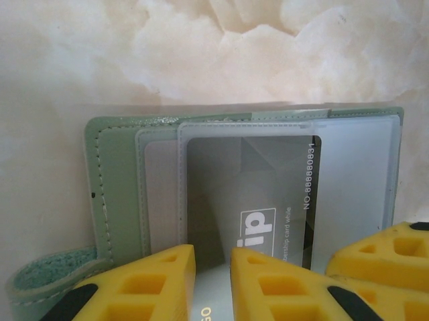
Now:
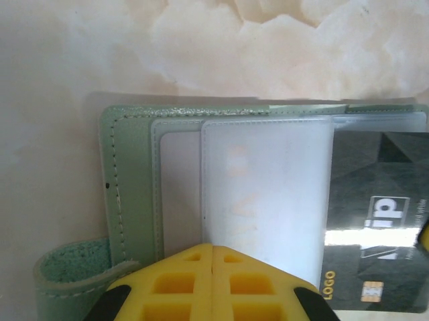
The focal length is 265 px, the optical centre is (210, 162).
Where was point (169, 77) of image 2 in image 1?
[153, 87]
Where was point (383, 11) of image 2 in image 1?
[359, 19]
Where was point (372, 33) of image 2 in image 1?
[350, 40]
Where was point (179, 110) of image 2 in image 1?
[163, 120]
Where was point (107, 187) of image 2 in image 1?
[93, 197]
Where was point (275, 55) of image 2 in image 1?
[256, 63]
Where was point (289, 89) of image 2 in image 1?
[271, 96]
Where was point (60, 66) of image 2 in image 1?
[44, 80]
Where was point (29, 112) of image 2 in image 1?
[14, 125]
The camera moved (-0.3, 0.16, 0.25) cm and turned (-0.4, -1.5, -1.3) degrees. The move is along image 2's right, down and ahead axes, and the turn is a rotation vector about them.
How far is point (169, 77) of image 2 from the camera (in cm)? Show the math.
Same point in image 1: (153, 87)
Lens distortion: small
Without the rotation = (153, 87) rotated by (0.4, 1.5, 1.3) degrees = (162, 84)
Parallax in x = 162 − 169 = -7 px, too small to triangulate
Estimated depth ≈ 8.4 cm
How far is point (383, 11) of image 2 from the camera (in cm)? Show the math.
Same point in image 1: (359, 19)
Lens distortion: small
Without the rotation = (359, 19) rotated by (0.4, 1.5, 1.3) degrees = (372, 18)
Parallax in x = 372 − 383 = -11 px
Pixels from centre = 372 − 210 = 162 px
Depth = (focal length × move right − pixels from centre × move ahead) ÷ parallax = (265 × (-0.3) − 162 × 0.25) ÷ (-11) = (-79.5 − 40.5) ÷ (-11) = -120 ÷ (-11) = 10.9 cm
